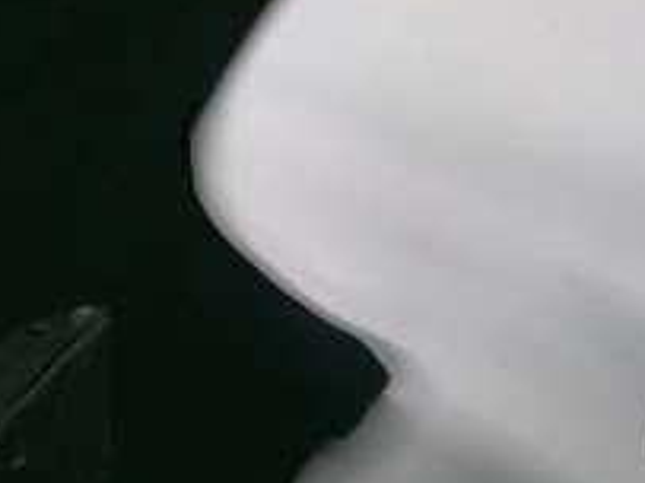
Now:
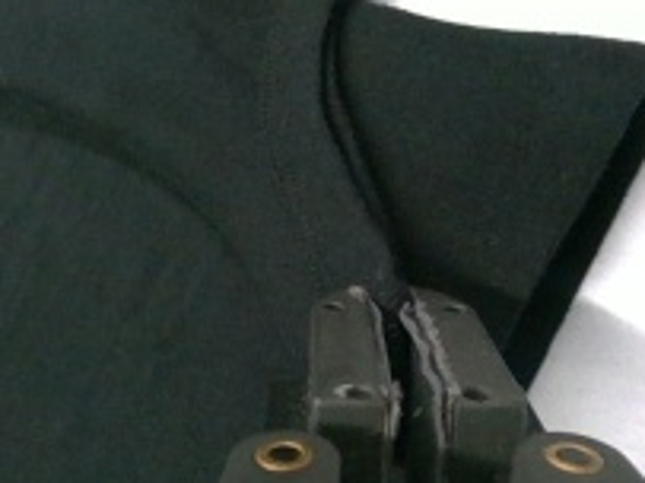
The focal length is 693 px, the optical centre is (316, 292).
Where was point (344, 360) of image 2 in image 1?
on the gripper
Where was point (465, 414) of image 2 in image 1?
moved
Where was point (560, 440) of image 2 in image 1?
on the gripper
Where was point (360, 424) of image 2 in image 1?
on the gripper
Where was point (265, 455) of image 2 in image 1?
on the gripper
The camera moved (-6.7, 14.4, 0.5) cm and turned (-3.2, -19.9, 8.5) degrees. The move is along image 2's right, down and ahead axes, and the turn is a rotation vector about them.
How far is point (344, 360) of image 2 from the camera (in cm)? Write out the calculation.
Same point in image 1: it moves with the camera, so can't triangulate
Depth by eye: about 8.5 cm
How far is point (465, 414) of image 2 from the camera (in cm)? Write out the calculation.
Same point in image 1: it moved, so can't triangulate
Depth by eye: about 7.4 cm
